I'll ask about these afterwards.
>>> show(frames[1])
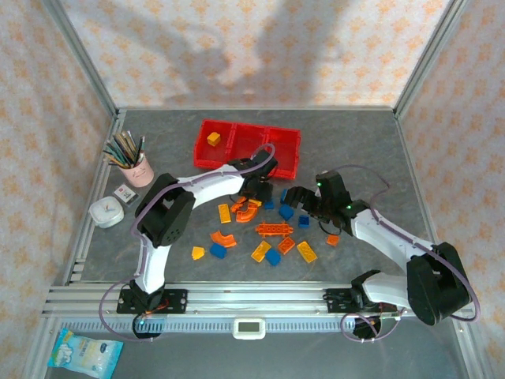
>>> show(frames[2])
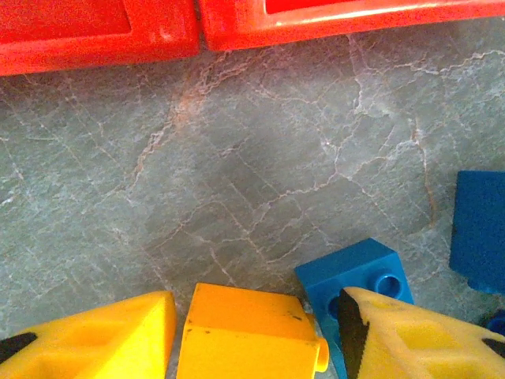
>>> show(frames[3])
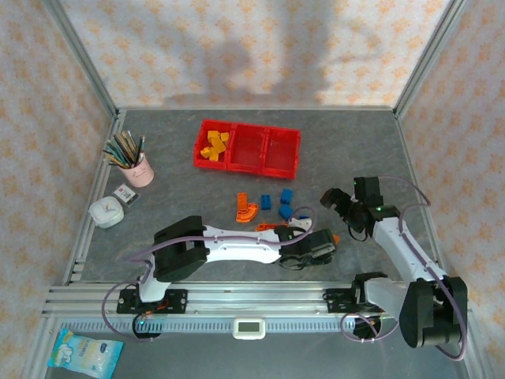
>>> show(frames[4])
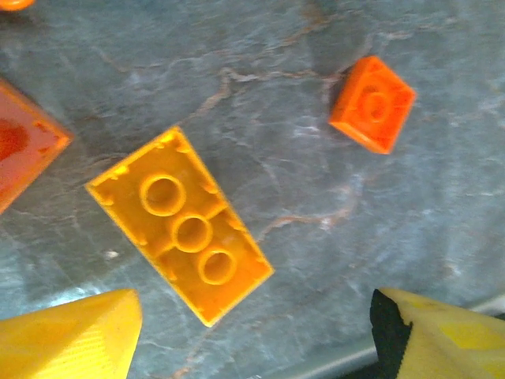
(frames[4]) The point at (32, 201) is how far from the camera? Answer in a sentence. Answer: It's roughly 4.0 inches from the lens.
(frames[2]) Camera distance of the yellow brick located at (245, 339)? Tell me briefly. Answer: Close to 3.3 inches.
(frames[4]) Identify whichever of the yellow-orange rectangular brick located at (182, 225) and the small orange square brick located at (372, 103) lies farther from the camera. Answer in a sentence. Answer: The small orange square brick is the more distant one.
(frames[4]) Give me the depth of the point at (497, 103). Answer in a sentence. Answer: I'd say 7.5 inches.
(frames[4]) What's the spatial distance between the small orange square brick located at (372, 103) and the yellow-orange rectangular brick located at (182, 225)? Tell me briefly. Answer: 3.9 inches
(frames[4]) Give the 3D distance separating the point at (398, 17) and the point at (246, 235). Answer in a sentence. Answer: That's roughly 5.1 inches.
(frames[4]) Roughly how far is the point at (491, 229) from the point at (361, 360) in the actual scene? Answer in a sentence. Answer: That's roughly 5.1 inches.
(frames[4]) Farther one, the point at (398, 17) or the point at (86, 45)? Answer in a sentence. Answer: The point at (398, 17), it's more distant.
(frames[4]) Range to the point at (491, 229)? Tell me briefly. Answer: 8.4 inches.
